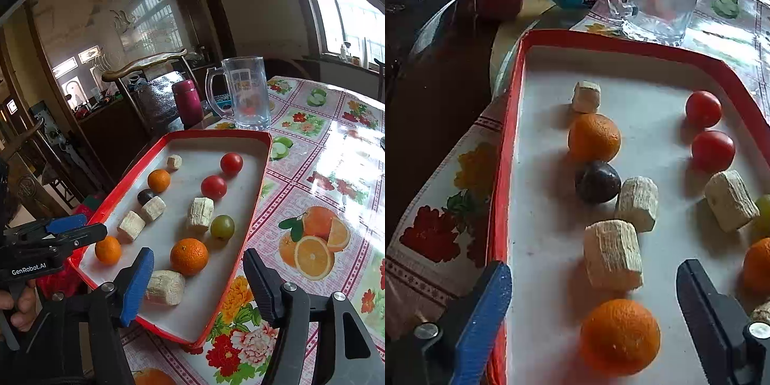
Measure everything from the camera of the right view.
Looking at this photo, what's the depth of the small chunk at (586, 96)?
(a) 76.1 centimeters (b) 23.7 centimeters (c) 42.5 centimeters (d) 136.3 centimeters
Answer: b
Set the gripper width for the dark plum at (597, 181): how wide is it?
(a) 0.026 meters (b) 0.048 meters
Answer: a
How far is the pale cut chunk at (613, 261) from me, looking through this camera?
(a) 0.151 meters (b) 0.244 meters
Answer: a
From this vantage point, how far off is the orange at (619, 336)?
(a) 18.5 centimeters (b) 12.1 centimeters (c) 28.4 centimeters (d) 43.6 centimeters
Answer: b
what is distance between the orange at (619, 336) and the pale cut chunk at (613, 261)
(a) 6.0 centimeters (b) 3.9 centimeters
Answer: b
